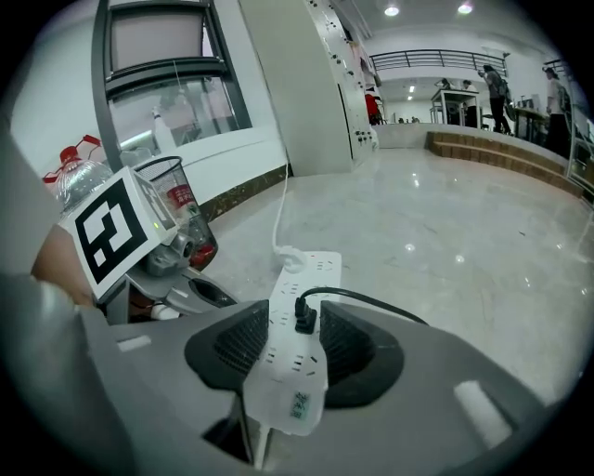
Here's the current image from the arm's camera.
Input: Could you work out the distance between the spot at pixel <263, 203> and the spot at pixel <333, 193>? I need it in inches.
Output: 12 in or so.
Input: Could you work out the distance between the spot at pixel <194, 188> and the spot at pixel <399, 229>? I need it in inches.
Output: 29 in or so.
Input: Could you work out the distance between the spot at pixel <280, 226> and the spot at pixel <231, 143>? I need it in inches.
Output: 22 in or so.
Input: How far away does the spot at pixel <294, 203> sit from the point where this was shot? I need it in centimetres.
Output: 52 cm from the camera.
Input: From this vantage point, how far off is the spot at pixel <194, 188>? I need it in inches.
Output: Close to 21 in.
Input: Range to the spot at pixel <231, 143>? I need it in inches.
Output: Its depth is about 24 in.
